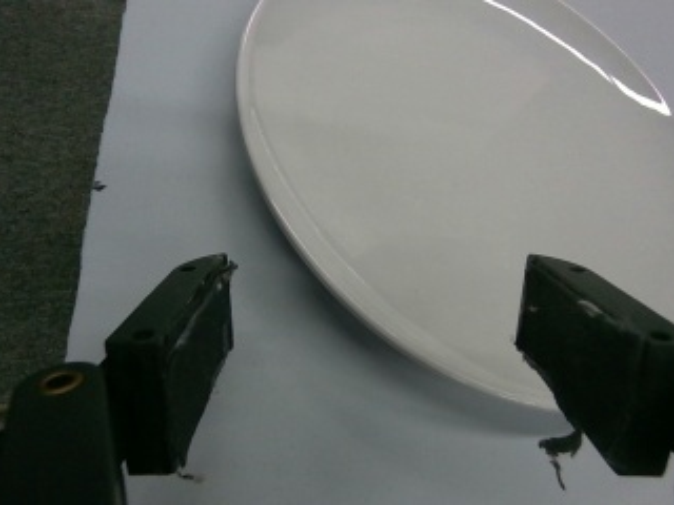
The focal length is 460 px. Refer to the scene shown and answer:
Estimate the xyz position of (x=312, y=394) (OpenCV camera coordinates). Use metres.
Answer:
(-0.006, 0.038, 0.122)

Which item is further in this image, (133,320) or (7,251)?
(7,251)

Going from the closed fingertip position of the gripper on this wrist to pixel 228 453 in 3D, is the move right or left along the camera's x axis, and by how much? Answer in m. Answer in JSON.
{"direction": "left", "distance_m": 0.036}

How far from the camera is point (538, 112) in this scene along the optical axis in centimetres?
20.9

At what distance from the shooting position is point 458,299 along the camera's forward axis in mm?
150

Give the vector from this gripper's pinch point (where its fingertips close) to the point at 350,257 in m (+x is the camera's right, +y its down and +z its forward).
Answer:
(-0.006, -0.006, 0.029)

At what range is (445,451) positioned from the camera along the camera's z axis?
12.7 centimetres

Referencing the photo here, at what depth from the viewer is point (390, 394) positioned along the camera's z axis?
129 mm

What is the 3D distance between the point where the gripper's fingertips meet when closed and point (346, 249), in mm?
33

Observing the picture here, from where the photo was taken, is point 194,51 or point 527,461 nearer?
point 527,461

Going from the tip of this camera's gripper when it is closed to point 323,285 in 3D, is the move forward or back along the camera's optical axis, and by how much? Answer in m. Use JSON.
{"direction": "forward", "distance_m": 0.023}

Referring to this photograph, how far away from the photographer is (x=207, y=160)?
14.1cm

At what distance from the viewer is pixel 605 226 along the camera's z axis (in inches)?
7.49

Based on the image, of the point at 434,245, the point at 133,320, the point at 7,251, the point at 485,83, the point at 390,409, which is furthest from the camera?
the point at 7,251

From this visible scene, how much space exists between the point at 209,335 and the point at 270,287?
4.9 centimetres

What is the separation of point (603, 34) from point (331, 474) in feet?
0.837

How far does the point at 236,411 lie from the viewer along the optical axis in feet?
0.372

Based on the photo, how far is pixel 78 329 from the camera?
110 millimetres

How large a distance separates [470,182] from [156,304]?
13.5 centimetres

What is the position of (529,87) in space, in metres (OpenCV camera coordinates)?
(0.092, -0.079, 0.216)

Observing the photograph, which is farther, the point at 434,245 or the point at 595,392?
the point at 434,245

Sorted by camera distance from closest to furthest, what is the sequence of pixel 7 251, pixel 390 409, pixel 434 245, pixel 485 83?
pixel 390 409 < pixel 434 245 < pixel 485 83 < pixel 7 251

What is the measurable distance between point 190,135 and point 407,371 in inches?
3.85

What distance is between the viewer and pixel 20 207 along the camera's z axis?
82.4cm

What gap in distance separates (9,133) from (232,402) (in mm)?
1007

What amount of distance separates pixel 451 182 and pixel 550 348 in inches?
3.84

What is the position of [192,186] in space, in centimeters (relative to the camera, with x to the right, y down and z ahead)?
(-4.3, -2.0, 13.6)
